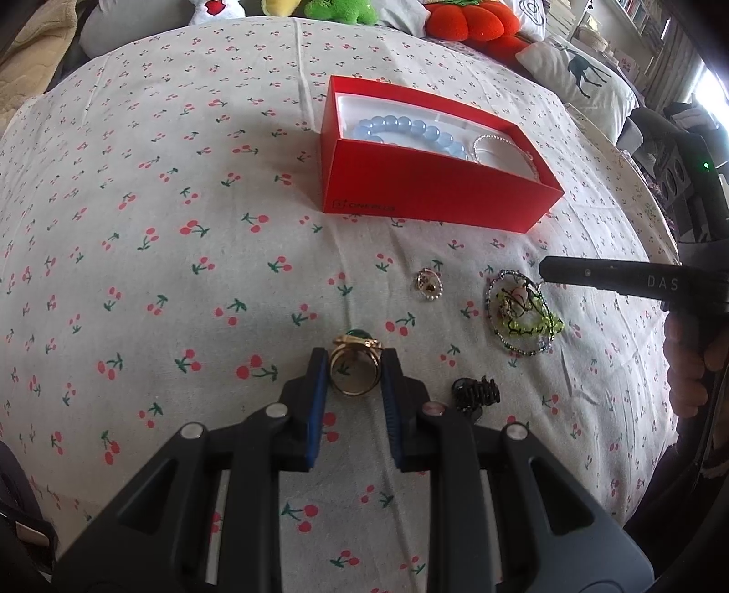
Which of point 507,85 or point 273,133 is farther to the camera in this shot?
point 507,85

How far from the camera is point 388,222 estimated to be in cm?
17.6

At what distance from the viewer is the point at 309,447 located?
2.67 inches

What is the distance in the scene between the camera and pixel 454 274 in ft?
0.544

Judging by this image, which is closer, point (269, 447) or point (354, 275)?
point (269, 447)

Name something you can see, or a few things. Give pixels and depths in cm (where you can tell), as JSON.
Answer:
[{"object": "clear bead bracelet", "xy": [506, 148]}, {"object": "blue bead bracelet", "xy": [410, 130]}, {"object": "cherry-print cloth", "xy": [182, 183], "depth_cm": 14.9}]

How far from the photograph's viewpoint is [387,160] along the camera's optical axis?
13.8 centimetres

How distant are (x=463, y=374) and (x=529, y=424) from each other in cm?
5.6

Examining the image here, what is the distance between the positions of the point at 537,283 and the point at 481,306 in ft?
0.215

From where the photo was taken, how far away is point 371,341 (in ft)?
0.391

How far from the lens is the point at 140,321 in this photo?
4.26 inches

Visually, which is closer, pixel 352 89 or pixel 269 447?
pixel 269 447

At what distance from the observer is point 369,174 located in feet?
0.477

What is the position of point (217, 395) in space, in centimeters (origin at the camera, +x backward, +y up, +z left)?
(-10.6, -4.7, 5.8)

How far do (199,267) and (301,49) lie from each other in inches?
12.82

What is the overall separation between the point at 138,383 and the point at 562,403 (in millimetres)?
241

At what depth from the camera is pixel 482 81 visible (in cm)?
34.8

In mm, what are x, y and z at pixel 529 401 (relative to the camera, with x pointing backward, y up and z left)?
(-133, -69, -107)
